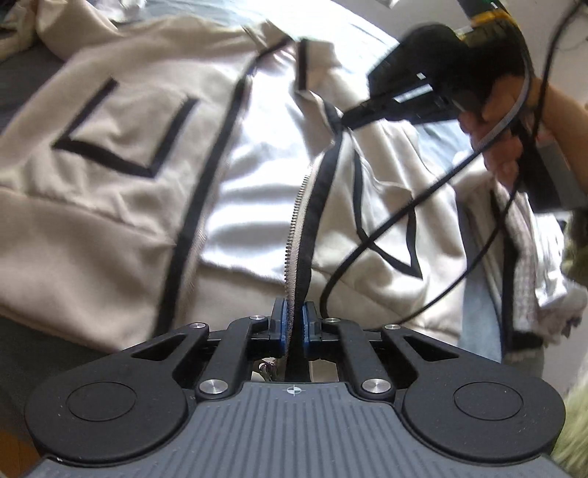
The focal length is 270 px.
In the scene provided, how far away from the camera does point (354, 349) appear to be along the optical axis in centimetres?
8.2

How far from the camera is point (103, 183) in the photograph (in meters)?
0.172

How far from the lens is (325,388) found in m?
0.065

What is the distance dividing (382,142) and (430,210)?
0.345 feet

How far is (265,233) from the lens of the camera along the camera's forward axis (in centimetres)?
22.2

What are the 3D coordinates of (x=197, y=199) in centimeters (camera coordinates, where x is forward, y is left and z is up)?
(20.6, 7.6, 3.5)

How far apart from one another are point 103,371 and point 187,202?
0.524 feet

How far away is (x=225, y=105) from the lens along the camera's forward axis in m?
0.265

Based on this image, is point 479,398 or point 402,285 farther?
point 402,285

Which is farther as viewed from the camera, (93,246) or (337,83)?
(337,83)

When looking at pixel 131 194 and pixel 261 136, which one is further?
pixel 261 136

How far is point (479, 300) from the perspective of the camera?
13.66 inches

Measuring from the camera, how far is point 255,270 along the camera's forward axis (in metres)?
0.204

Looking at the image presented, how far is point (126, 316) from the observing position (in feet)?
0.489

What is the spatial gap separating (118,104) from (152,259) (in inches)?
6.54

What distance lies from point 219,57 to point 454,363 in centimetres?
41.0

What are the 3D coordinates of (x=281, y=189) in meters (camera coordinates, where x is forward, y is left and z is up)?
(0.249, 0.012, 0.050)
